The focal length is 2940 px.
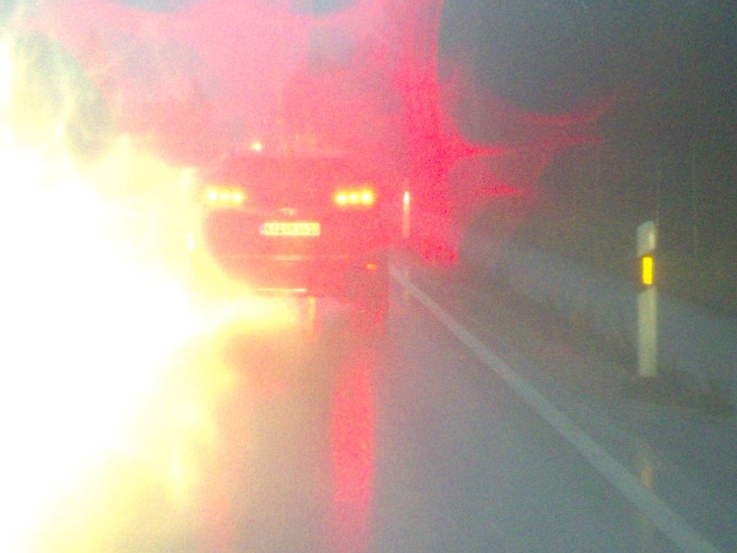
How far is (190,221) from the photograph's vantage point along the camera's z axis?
80.6ft

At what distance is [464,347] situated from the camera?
2462 cm

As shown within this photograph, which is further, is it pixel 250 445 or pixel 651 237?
pixel 250 445

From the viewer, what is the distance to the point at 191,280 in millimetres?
24490

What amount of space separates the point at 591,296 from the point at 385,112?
15.3 ft

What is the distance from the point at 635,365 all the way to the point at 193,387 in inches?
214

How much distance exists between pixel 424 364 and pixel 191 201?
2.37m

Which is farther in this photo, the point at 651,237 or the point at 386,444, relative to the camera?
the point at 386,444

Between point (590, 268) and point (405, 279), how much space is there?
14.7 ft

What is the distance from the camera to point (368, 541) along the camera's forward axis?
964 inches

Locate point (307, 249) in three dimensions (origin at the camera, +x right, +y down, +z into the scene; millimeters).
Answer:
(-508, -223, 24467)

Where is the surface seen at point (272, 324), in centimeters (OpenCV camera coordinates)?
(-80, 39, 2455)

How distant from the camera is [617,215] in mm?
20362

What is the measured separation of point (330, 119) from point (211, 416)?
2653 millimetres

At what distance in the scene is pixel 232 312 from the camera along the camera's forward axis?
2456 centimetres

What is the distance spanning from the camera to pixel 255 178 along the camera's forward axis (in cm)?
2456

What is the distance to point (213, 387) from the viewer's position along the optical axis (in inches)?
967

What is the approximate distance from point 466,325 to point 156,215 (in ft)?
8.96

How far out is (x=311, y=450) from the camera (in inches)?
963

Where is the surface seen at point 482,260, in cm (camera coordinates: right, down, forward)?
(95, -13, 2460)
